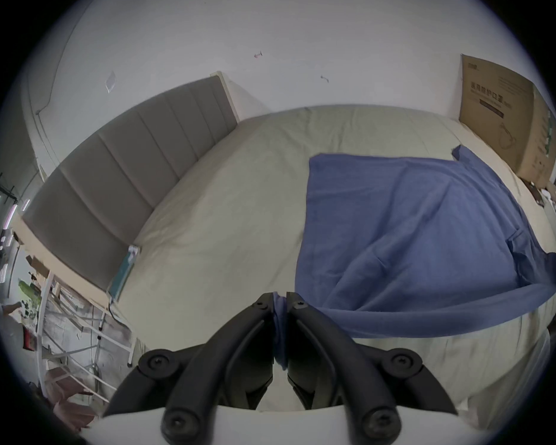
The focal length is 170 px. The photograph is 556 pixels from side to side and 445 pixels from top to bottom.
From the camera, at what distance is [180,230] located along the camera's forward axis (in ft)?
1.175

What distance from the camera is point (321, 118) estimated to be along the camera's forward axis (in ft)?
2.082

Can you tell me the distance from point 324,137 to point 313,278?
452 mm

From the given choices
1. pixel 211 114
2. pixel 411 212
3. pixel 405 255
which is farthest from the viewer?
pixel 211 114

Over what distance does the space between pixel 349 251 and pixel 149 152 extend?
64.3 cm

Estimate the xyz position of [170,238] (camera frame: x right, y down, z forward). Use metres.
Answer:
(-0.256, 0.038, 0.348)

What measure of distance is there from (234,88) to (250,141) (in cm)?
57.2

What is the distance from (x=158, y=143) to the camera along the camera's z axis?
46.8 cm

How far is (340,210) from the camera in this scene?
271 millimetres

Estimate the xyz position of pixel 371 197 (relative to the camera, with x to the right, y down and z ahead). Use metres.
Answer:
(0.166, -0.046, 0.271)

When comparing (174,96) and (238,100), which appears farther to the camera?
(238,100)

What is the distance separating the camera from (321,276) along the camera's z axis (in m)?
0.207

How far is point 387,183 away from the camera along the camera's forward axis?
283mm

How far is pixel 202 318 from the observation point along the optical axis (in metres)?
0.207

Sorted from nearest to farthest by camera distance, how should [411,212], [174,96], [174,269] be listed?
[411,212]
[174,269]
[174,96]

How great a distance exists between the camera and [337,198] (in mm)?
295

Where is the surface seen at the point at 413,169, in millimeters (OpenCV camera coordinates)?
(306, -121, 291)

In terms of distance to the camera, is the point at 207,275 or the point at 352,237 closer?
the point at 352,237

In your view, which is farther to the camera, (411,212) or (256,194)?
(256,194)

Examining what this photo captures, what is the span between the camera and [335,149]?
42.1 centimetres

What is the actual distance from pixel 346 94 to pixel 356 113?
0.248m

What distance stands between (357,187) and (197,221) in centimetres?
35.0

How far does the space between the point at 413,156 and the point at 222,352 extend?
0.528 m
